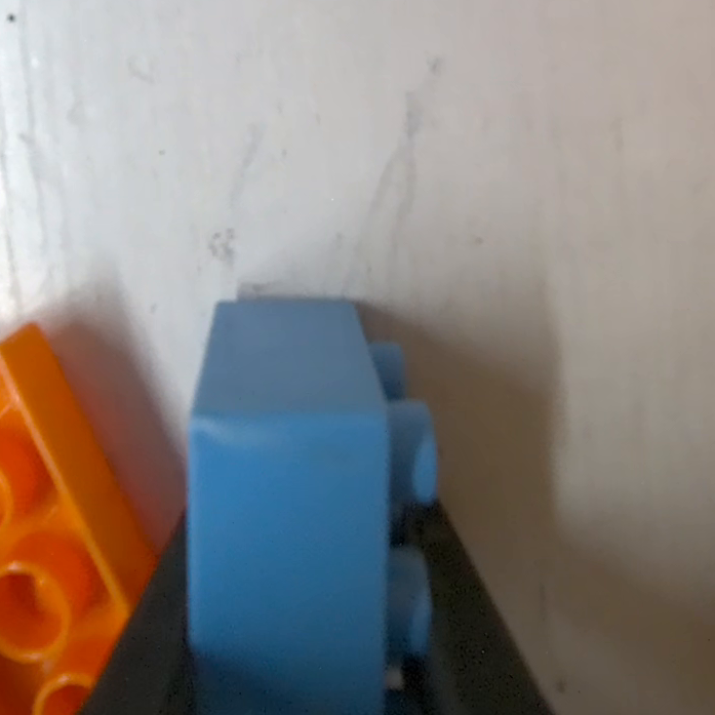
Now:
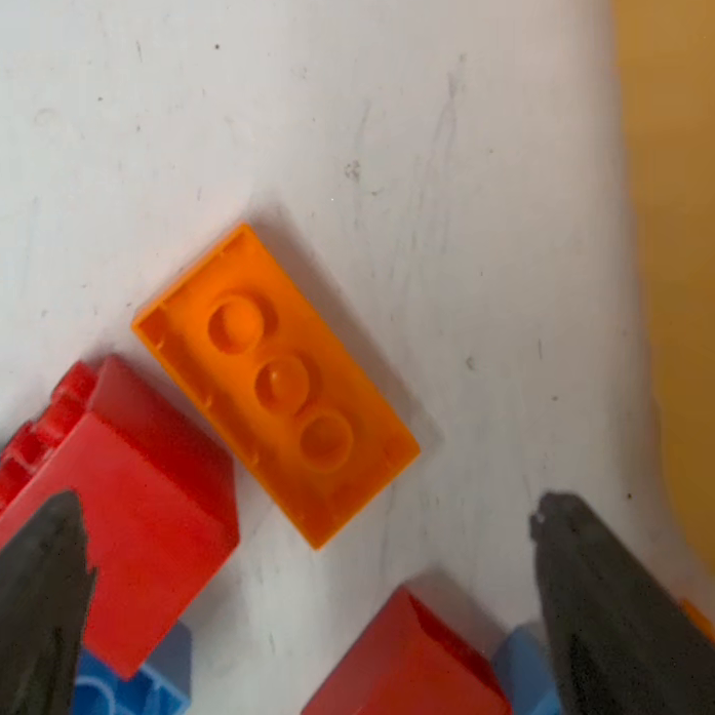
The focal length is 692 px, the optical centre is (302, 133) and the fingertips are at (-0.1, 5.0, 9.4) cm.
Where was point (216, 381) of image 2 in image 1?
out of view
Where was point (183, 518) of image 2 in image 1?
out of view
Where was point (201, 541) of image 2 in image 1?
out of view
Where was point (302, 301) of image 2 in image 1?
[99, 466]
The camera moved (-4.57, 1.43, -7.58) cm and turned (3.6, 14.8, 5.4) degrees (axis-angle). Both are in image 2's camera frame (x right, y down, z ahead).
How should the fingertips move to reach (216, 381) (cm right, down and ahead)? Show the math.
In image 1: out of view, so can't triangulate
Estimated depth ≈ 15.4 cm
Right of the camera ≈ -1.9 cm
Down from the camera ≈ 5.2 cm
Offset = (right, down, depth) − fingertips = (-1.9, 5.2, 15.4) − (-0.1, 5.0, 9.4) = (-1.8, 0.2, 6.0) cm
Between the fingers? no
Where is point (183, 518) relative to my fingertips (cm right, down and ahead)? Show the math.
In image 1: out of view, so can't triangulate
Estimated depth ≈ 13.3 cm
Right of the camera ≈ -2.3 cm
Down from the camera ≈ 6.9 cm
Offset = (right, down, depth) − fingertips = (-2.3, 6.9, 13.3) − (-0.1, 5.0, 9.4) = (-2.2, 1.9, 3.9) cm
Between the fingers? no
